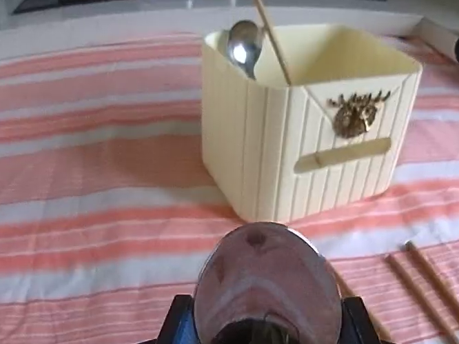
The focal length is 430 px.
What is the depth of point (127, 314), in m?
0.270
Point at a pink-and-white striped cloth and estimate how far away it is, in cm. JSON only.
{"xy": [29, 185], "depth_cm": 35.5}
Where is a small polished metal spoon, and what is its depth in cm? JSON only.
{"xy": [244, 46], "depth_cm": 35.8}
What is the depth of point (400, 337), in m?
0.275
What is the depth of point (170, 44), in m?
0.637
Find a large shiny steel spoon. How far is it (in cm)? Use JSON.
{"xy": [268, 302], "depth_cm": 10.9}
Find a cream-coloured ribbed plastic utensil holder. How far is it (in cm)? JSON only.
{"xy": [311, 130], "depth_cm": 30.2}
